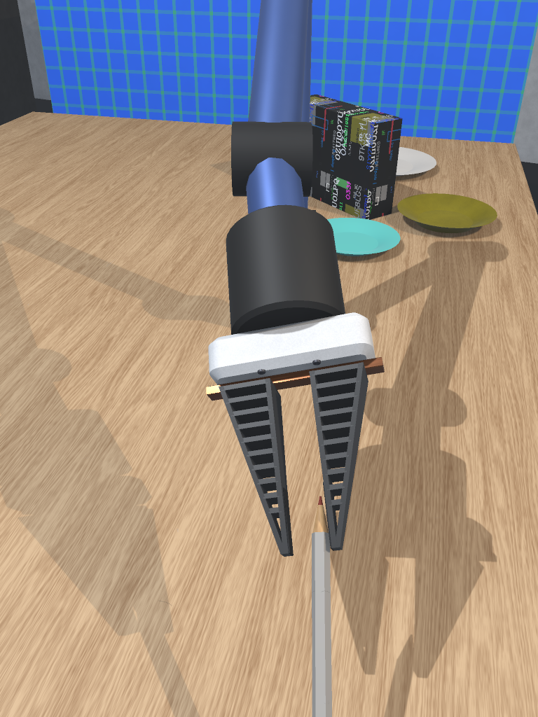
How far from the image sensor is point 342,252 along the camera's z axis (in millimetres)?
917

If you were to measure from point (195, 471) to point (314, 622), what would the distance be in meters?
0.244

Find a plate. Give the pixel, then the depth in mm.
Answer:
(447,212), 1082 mm

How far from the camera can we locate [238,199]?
44.74 inches

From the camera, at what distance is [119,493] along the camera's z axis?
0.542 meters

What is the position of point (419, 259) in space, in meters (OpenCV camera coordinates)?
(0.216, -0.142, 0.936)

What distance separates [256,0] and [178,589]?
4.788 feet

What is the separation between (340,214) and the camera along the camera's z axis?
1.081m

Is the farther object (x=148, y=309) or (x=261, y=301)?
(x=148, y=309)

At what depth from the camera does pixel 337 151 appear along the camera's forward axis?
3.474ft

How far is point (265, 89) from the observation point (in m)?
0.489

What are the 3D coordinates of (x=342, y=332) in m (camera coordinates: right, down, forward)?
(0.044, -0.016, 0.390)

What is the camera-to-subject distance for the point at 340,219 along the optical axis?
102.3cm

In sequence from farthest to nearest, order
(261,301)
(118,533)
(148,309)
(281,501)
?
1. (148,309)
2. (118,533)
3. (261,301)
4. (281,501)

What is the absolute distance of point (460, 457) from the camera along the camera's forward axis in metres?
0.583

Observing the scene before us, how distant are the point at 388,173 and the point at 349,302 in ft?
1.048

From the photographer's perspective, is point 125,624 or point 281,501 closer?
point 281,501

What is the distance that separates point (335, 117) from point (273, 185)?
0.654 m
